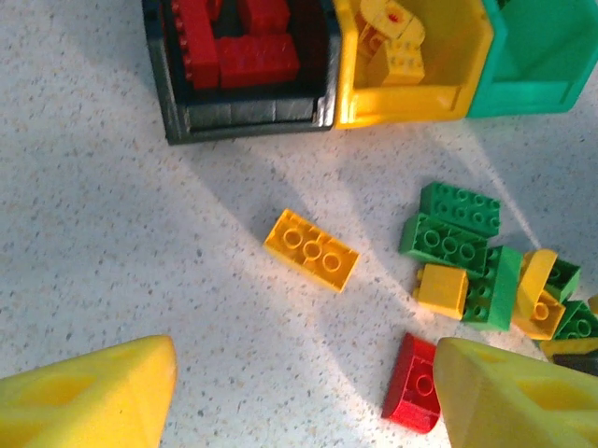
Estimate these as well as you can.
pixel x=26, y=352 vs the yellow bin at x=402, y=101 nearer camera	pixel x=26, y=352
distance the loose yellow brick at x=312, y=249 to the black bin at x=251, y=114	10.4 cm
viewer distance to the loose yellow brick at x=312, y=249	26.0 cm
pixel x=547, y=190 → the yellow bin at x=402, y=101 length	18.3 cm
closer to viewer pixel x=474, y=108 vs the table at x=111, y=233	the table at x=111, y=233
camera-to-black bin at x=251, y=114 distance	25.3 cm
